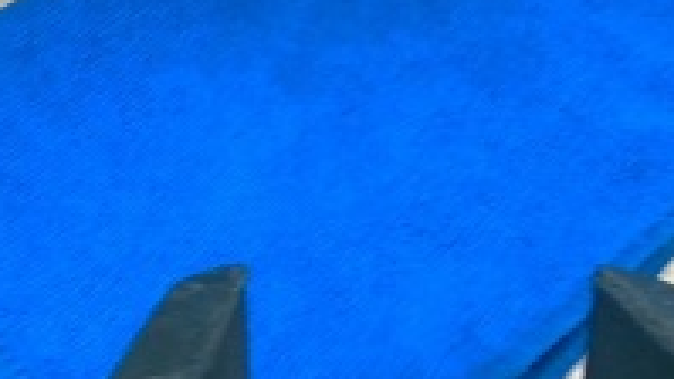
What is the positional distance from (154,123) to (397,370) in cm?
8.2

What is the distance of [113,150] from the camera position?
0.158 metres

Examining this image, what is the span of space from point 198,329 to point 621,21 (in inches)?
5.34

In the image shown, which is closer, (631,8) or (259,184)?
(259,184)

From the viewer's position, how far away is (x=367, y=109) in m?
0.165

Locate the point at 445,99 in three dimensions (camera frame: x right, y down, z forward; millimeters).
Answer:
(24, -19, 166)

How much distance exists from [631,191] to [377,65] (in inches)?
2.49

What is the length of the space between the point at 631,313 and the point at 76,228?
4.05 inches

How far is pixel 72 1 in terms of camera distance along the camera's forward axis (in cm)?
17.9

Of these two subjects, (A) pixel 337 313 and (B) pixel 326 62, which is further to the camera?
(B) pixel 326 62

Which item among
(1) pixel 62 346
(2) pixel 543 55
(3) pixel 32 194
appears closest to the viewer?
(1) pixel 62 346

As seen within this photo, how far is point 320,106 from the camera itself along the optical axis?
16.6 centimetres

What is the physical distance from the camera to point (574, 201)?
14.1 centimetres

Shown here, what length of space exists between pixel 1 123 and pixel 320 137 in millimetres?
68

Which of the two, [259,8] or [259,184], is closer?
[259,184]

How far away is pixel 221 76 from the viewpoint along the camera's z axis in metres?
0.171

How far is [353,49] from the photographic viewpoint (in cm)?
17.6

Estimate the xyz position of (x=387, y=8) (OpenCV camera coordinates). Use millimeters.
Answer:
(12, -43, 182)

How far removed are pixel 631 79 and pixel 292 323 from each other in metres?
0.096

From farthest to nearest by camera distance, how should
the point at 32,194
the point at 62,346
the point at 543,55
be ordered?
the point at 543,55
the point at 32,194
the point at 62,346

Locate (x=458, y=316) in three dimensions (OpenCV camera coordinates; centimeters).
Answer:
(2.1, 2.2, 12.3)

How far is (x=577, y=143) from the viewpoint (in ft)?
0.502

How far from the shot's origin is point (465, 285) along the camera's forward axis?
0.127 meters
